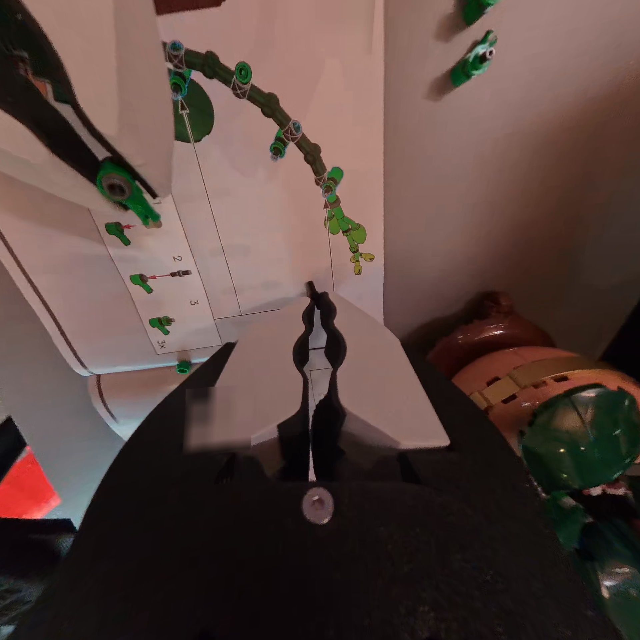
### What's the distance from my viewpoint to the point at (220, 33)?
Approx. 0.095m

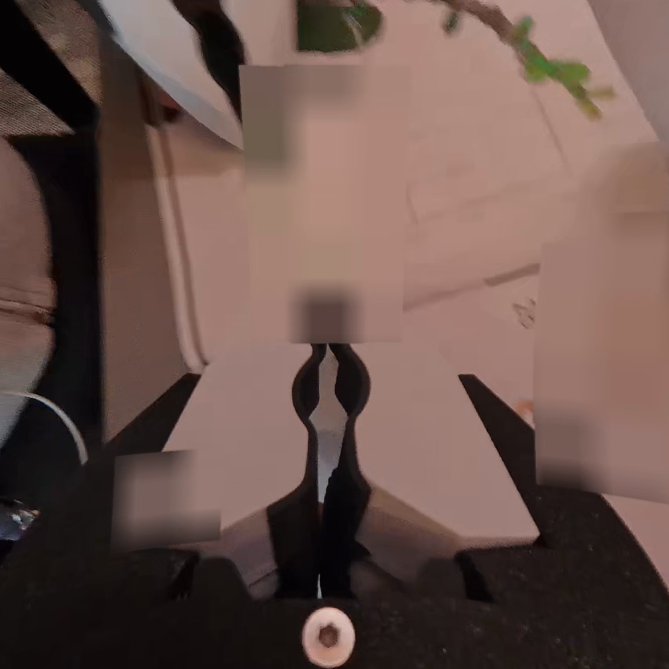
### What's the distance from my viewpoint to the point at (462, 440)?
Approx. 0.079m

